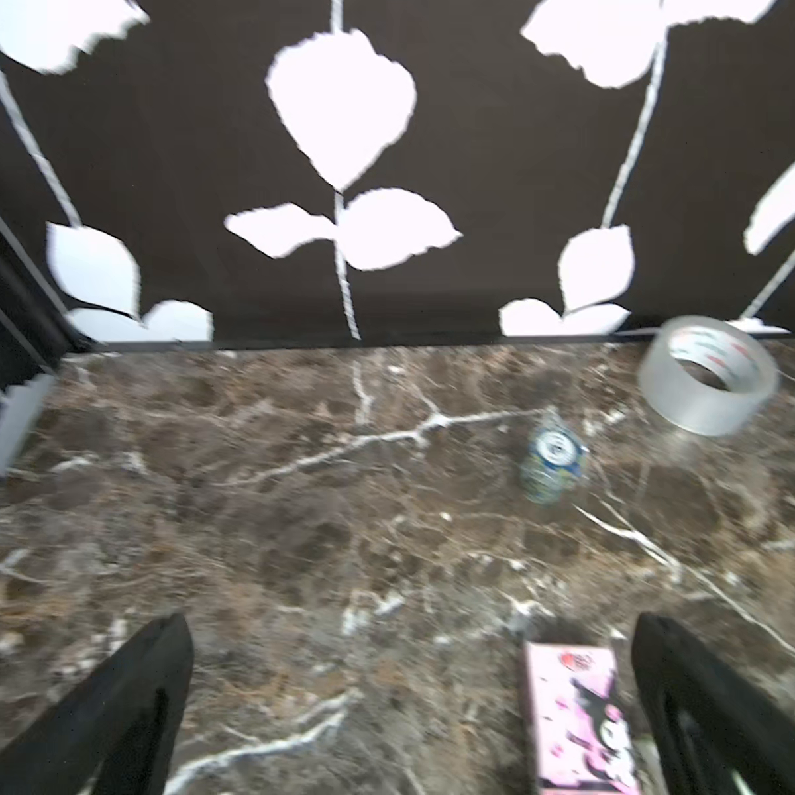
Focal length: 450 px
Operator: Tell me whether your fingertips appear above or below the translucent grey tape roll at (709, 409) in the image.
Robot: below
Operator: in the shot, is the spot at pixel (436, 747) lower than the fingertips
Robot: yes
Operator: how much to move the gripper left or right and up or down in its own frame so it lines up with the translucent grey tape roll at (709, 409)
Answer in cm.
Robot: right by 25.0 centimetres, then down by 10.1 centimetres
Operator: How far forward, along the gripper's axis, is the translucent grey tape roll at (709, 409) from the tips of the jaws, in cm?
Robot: 26.9 centimetres
